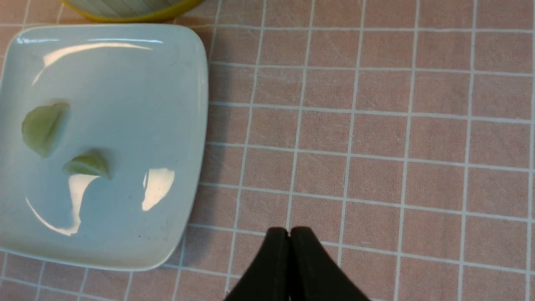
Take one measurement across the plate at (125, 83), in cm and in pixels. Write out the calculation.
Physical size ≈ 24.2 cm
Edges: (104, 24), (104, 269)
Size in the image = 269 − 24 = 245 px
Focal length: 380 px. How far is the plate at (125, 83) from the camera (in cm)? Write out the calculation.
Depth = focal length × physical size / size in the image = 380 × 24.2 / 245 = 37.5 cm
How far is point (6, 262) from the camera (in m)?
0.389
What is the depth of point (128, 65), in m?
0.392
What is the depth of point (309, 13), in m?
0.366
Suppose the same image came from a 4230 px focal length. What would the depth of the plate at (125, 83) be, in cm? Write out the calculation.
Depth = focal length × physical size / size in the image = 4230 × 24.2 / 245 = 417.8 cm
